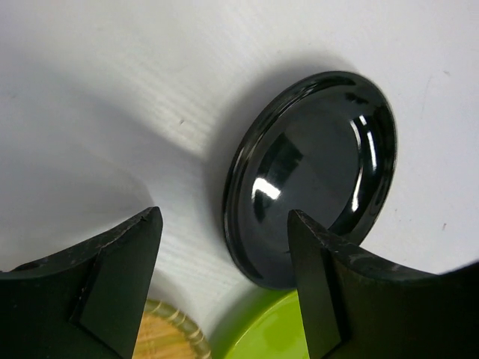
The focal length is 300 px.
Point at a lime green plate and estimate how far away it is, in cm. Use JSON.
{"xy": [265, 332], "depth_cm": 23.1}
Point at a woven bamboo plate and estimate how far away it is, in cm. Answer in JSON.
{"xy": [168, 336], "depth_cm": 16.9}
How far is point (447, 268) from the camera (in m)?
0.41
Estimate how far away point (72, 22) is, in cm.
11.5
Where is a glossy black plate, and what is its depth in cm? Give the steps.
Location: (316, 155)
Endpoints: (257, 283), (360, 76)
Apparent size = sqrt((360 - 257)^2 + (283 - 76)^2) = 231 px
True size: about 14.5 cm
Distance from the camera = focal length * true size / apparent size = 300 * 14.5 / 231 = 18.8 cm
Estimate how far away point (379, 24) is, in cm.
19.6
